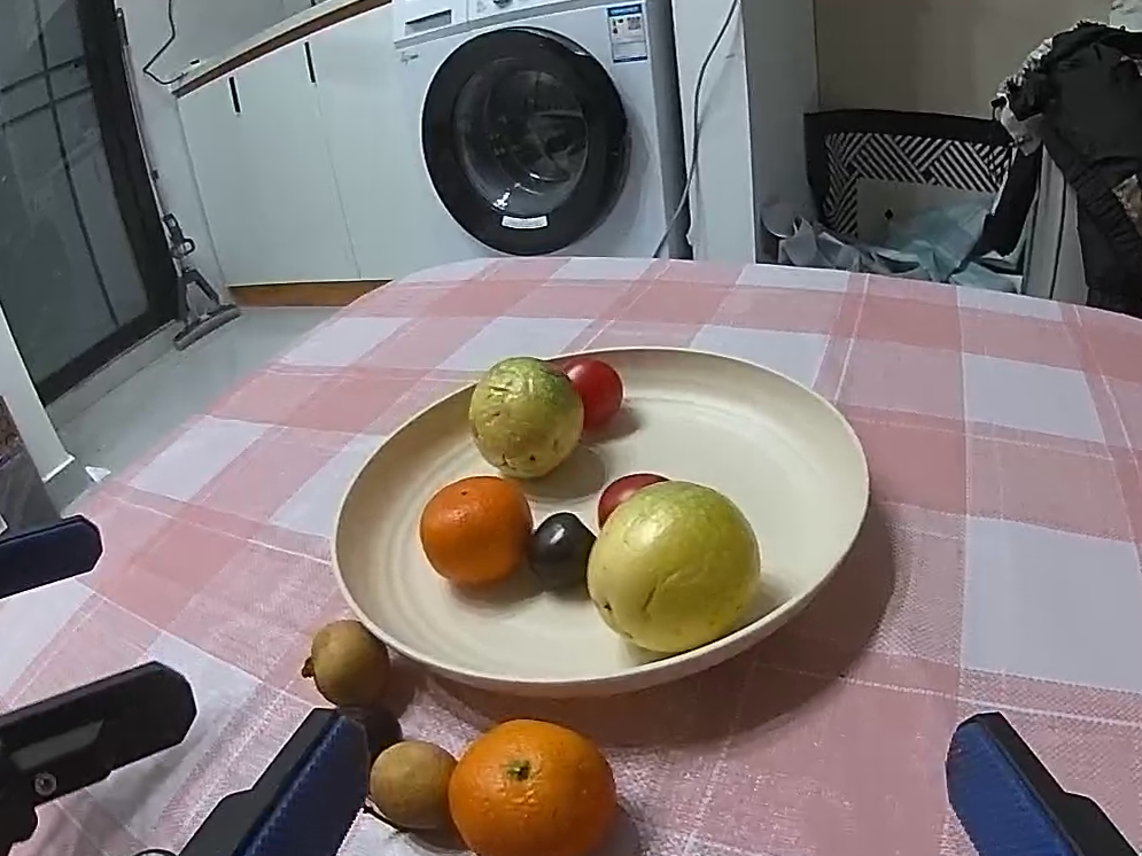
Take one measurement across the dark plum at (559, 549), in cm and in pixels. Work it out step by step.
Actual size ≈ 2.6 cm
Edges: (550, 590), (568, 512)
Apparent size = √((568 − 550)² + (590 − 512)²) = 80 px
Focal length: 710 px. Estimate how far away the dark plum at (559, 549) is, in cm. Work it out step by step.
Distance = focal length × actual size / apparent size = 710 × 2.6 / 80 = 23.1 cm
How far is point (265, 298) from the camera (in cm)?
196.6
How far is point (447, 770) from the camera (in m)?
0.17
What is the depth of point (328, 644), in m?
0.20
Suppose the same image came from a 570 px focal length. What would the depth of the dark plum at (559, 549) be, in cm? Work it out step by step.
Distance = focal length × actual size / apparent size = 570 × 2.6 / 80 = 18.5 cm
